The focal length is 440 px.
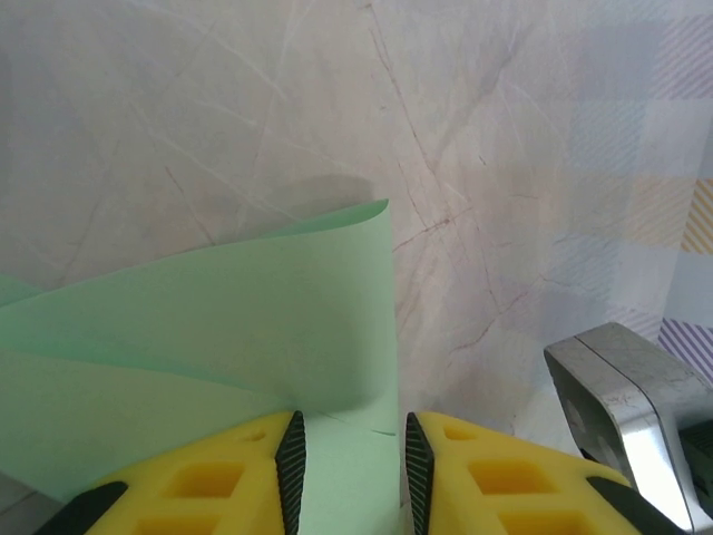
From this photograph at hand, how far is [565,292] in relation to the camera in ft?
0.707

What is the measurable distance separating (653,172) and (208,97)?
0.334 metres

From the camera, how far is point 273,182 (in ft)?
0.257

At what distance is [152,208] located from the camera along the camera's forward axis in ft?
0.210

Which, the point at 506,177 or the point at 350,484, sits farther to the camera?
the point at 506,177

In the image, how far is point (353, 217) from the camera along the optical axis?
0.092m

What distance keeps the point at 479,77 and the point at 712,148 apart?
0.523 metres

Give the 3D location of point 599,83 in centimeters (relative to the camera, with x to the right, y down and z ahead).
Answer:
(10.8, -8.0, 18.7)

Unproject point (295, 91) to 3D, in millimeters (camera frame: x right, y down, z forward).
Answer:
(-10, -31, 77)

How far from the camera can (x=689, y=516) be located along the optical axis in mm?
97

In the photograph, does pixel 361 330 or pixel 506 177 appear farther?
pixel 506 177

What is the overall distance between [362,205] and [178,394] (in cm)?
5.2

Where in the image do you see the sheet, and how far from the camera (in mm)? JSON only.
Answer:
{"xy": [224, 323], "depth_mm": 75}

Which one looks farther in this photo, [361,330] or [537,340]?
[537,340]

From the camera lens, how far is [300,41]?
0.249 ft

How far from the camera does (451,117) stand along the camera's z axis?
0.372 ft

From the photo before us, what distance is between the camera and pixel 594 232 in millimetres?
228

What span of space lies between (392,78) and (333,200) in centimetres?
3.0
